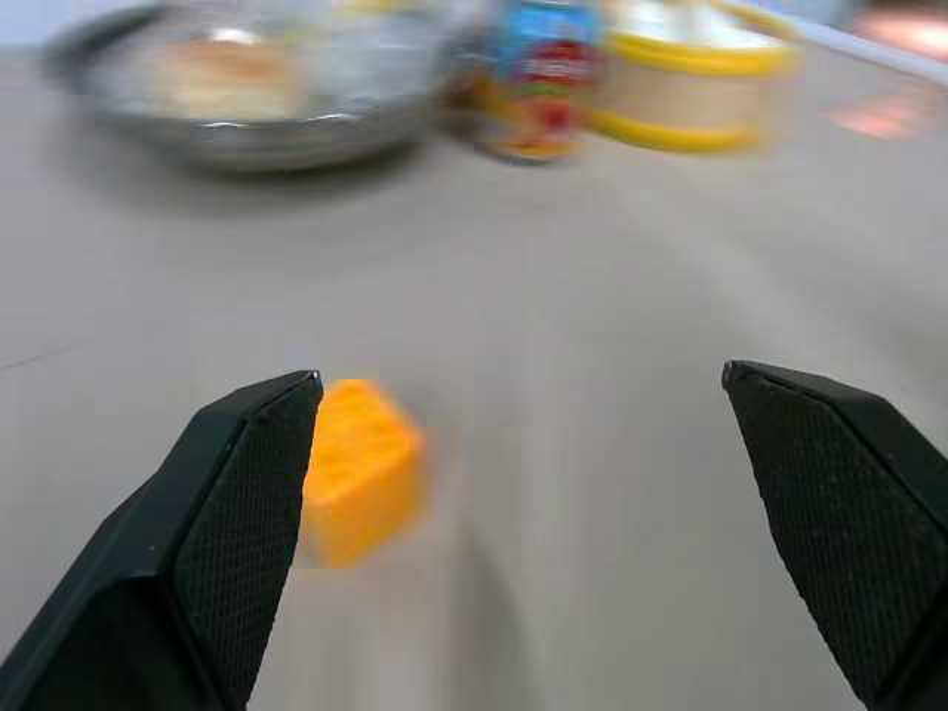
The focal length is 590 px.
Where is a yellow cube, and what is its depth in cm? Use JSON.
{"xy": [363, 489], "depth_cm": 14.7}
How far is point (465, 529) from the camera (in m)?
0.174
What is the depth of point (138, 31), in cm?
32.9
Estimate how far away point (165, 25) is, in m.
0.331
